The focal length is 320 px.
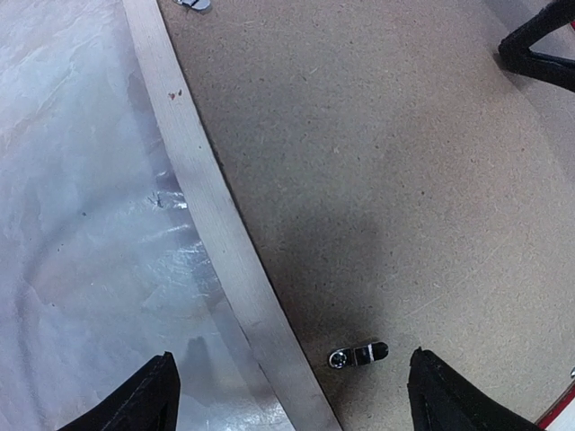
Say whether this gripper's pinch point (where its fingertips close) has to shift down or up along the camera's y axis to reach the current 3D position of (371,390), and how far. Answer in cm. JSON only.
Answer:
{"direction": "down", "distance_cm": 2.2}

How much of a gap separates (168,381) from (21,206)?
4.37 inches

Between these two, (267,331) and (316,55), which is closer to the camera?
(267,331)

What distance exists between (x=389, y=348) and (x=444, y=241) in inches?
1.98

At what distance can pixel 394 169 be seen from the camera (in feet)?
0.405

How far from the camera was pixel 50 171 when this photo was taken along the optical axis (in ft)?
0.389

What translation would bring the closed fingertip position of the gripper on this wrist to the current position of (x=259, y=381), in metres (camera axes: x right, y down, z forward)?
(-0.013, 0.018, 0.025)

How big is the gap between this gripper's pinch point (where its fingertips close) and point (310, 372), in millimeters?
13

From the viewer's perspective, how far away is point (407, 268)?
121mm

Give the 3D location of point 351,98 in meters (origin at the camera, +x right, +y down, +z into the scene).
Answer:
(0.026, -0.049, 0.125)

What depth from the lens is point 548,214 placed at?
131mm

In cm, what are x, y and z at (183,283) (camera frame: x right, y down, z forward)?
(-4.2, 2.7, 12.1)

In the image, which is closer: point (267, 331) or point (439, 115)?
point (267, 331)

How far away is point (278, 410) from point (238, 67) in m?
0.146

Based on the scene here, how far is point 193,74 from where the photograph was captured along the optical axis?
12.0cm

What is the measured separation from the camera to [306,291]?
116 millimetres

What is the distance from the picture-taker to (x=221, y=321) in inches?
4.75

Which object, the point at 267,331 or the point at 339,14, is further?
the point at 339,14

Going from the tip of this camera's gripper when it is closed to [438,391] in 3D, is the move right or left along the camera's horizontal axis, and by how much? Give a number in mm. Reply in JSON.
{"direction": "right", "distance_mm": 40}

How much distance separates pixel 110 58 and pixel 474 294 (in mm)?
205

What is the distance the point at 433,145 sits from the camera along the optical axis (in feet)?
0.414

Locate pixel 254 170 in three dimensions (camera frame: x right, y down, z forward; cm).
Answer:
(-1.3, -1.7, 11.9)

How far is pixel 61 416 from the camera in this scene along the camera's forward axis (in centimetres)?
10.6

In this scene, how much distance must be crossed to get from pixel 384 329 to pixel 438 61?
0.127 m

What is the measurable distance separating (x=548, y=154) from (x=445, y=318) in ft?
0.369
